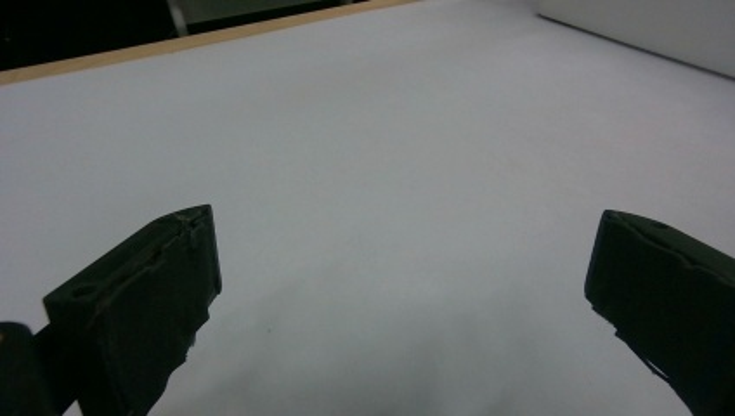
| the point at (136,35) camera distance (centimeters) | 144.6 |
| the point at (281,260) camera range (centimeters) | 18.1 |
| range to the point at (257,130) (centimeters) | 26.3 |
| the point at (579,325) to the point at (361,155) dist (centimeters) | 15.2 |
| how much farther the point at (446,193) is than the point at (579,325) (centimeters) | 5.9 |
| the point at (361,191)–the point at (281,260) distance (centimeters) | 6.3 |
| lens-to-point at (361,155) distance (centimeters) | 24.3 |
